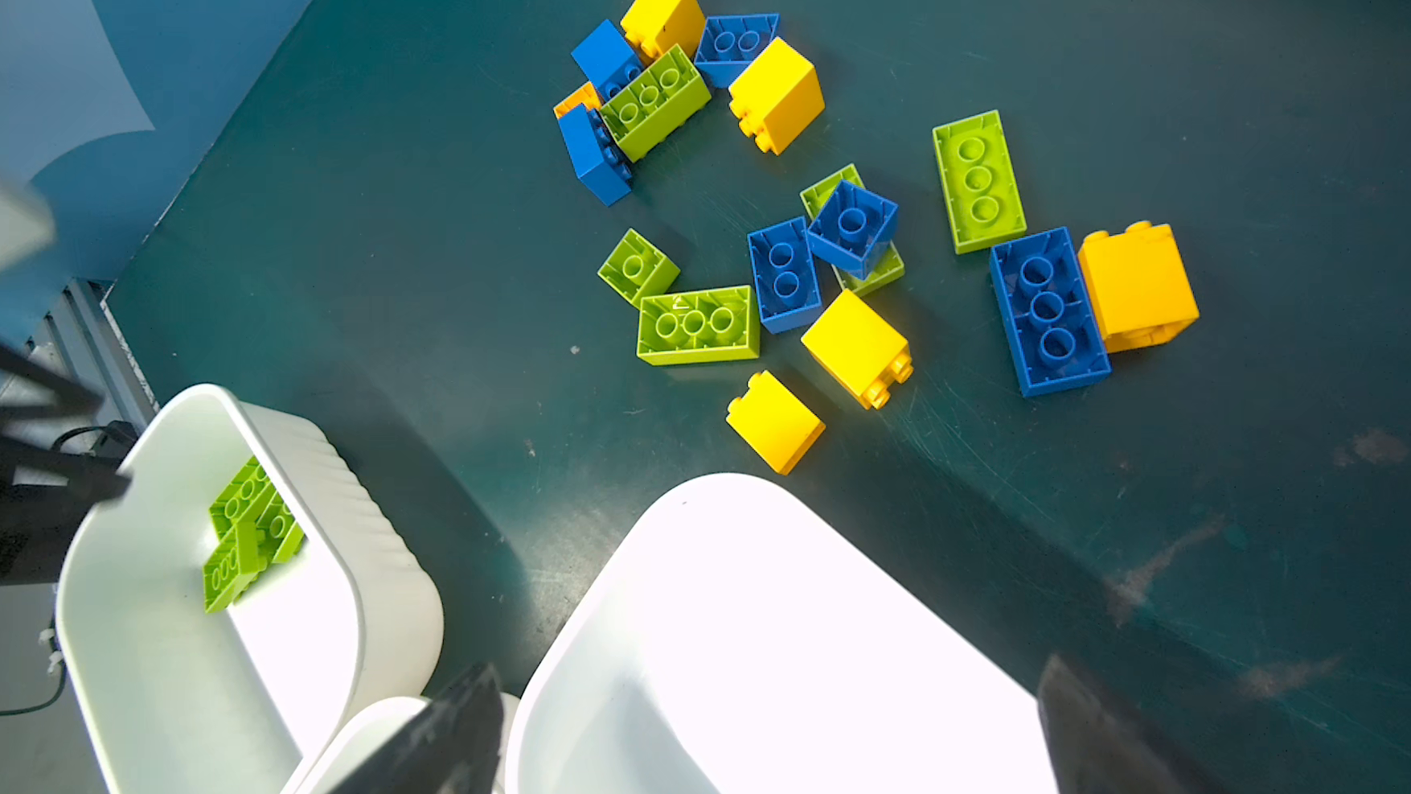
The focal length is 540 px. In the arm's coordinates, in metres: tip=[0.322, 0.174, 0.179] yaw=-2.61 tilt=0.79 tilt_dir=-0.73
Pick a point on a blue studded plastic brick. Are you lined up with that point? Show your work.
Blue studded plastic brick: at (789, 302)
Going straight down, the gripper lands at: (861, 604)
Offset right in the picture ≈ -0.026 m
Offset up in the picture ≈ 0.134 m
Picture right, in the arm's axes = (cos(yaw), sin(yaw)) = (cos(-2.61), sin(-2.61)) = (-0.862, -0.507)
Picture up, in the arm's axes = (-sin(yaw), cos(yaw)) = (0.507, -0.862)
Move = offset right * picture right + offset up * picture up = -0.026 * (-0.862, -0.507) + 0.134 * (0.507, -0.862) = (0.090, -0.102) m
New position = tip + move = (0.322, 0.174) + (0.090, -0.102) = (0.412, 0.072) m
Distance to move = sqrt(0.090^2 + (-0.102)^2) = 0.136 m
Lined up (within 0.02 m)? 0.136 >= 0.02, so no
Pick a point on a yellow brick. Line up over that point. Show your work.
Yellow brick: at (854, 343)
Going straight down, the gripper lands at: (861, 604)
Offset right in the picture ≈ 0.006 m
Offset up in the picture ≈ 0.107 m
Picture right, in the arm's axes = (cos(yaw), sin(yaw)) = (cos(-2.61), sin(-2.61)) = (-0.862, -0.507)
Picture up, in the arm's axes = (-sin(yaw), cos(yaw)) = (0.507, -0.862)
Move = offset right * picture right + offset up * picture up = 0.006 * (-0.862, -0.507) + 0.107 * (0.507, -0.862) = (0.049, -0.095) m
New position = tip + move = (0.322, 0.174) + (0.049, -0.095) = (0.371, 0.079) m
Distance to move = sqrt(0.049^2 + (-0.095)^2) = 0.107 m
Lined up before moving (within 0.02 m)? 0.107 >= 0.02, so no
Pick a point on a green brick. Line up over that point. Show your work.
Green brick: at (982, 199)
Going straight down, the gripper lands at: (861, 604)
Offset right in the picture ≈ 0.069 m
Offset up in the picture ≈ 0.175 m
Picture right, in the arm's axes = (cos(yaw), sin(yaw)) = (cos(-2.61), sin(-2.61)) = (-0.862, -0.507)
Picture up, in the arm's axes = (-sin(yaw), cos(yaw)) = (0.507, -0.862)
Move = offset right * picture right + offset up * picture up = 0.069 * (-0.862, -0.507) + 0.175 * (0.507, -0.862) = (0.029, -0.186) m
New position = tip + move = (0.322, 0.174) + (0.029, -0.186) = (0.351, -0.012) m
Distance to move = sqrt(0.029^2 + (-0.186)^2) = 0.188 m
Lined up before moving (within 0.02 m)? 0.188 >= 0.02, so no
